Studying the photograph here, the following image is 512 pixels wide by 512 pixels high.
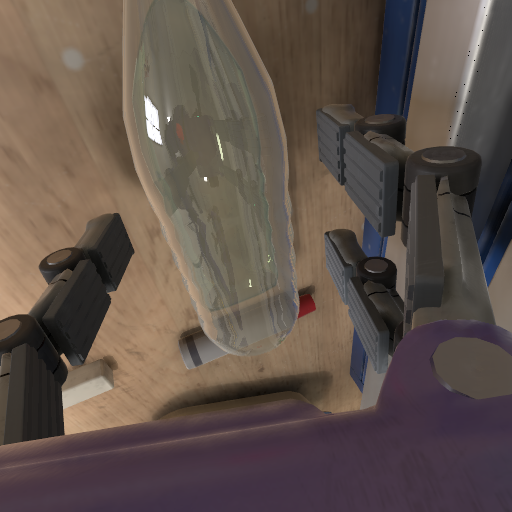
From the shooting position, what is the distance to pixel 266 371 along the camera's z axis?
365 millimetres

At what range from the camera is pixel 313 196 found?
24.1cm

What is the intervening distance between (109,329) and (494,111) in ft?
0.790

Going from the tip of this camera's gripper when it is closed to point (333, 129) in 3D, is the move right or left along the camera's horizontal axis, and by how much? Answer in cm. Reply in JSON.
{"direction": "right", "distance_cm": 3.8}

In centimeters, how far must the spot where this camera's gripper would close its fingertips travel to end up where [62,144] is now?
8.7

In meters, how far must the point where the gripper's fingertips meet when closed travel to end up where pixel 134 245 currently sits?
0.088

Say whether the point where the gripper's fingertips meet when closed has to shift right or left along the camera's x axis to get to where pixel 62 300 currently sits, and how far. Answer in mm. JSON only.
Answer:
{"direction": "left", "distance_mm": 43}

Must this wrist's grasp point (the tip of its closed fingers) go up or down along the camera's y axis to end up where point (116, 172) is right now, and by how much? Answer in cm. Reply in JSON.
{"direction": "up", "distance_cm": 3.2}

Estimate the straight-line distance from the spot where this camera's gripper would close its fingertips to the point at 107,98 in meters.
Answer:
0.080

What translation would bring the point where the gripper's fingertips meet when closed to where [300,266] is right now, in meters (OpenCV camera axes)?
(0.047, 0.018, 0.135)

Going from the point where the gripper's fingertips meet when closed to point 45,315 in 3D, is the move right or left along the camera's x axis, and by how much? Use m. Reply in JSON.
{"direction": "left", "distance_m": 0.046}

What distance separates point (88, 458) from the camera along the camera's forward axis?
0.034 meters

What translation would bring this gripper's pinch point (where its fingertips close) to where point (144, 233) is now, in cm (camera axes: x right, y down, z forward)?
(-5.1, -0.3, 6.4)

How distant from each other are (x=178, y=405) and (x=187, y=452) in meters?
0.343

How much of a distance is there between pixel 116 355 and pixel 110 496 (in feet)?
0.858

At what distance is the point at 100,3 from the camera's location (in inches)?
5.45

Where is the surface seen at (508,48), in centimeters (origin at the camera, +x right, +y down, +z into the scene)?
(7.6, -6.2, 10.9)

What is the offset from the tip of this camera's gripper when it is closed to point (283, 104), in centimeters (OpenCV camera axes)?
(2.7, -7.0, 4.6)

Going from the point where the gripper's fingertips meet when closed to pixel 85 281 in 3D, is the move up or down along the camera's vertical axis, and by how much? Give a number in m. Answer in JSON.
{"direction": "down", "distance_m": 0.018}

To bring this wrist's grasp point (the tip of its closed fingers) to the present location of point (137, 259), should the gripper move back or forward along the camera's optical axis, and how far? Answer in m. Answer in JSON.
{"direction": "forward", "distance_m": 0.074}
